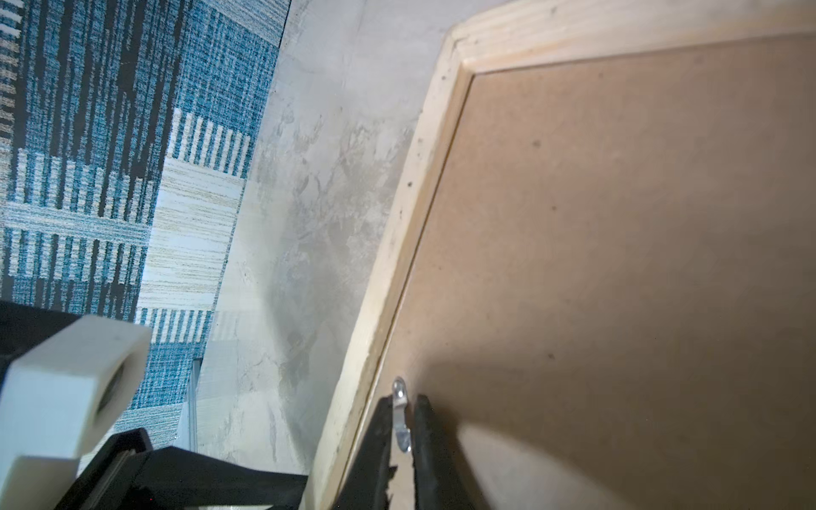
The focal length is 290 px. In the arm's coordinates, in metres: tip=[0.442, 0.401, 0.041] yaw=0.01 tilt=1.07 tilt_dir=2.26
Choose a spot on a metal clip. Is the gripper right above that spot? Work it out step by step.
Metal clip: pixel (398, 388)
Where the gripper would land: (441, 406)
Gap right in the image ≈ -0.015 m
Gap up in the image ≈ 0.005 m
Image right, in the arm's axes = (cos(yaw), sin(yaw)) = (cos(0.01), sin(0.01)) = (1.000, 0.010)
Image up, in the arm's axes = (-sin(yaw), cos(yaw)) = (-0.010, 1.000)
Move = gap right * image right + gap up * image up = -0.015 * (1.000, 0.010) + 0.005 * (-0.010, 1.000) = (-0.015, 0.005) m
New position = tip + move = (0.442, 0.401) + (-0.015, 0.005) = (0.427, 0.406) m
Distance to move = sqrt((-0.015)^2 + 0.005^2) = 0.016 m
Lined up (within 0.02 m)? 0.016 < 0.02, so yes
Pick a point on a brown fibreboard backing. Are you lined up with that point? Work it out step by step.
Brown fibreboard backing: pixel (604, 330)
Where the gripper would land: (441, 406)
Gap right in the image ≈ 0.057 m
Gap up in the image ≈ 0.024 m
Image right, in the arm's axes = (cos(yaw), sin(yaw)) = (cos(0.01), sin(0.01)) = (1.000, 0.010)
Image up, in the arm's axes = (-sin(yaw), cos(yaw)) = (-0.010, 1.000)
Move = gap right * image right + gap up * image up = 0.057 * (1.000, 0.010) + 0.024 * (-0.010, 1.000) = (0.057, 0.025) m
New position = tip + move = (0.442, 0.401) + (0.057, 0.025) = (0.499, 0.426) m
Distance to move = sqrt(0.057^2 + 0.025^2) = 0.062 m
Lined up (within 0.02 m)? 0.062 >= 0.02, so no
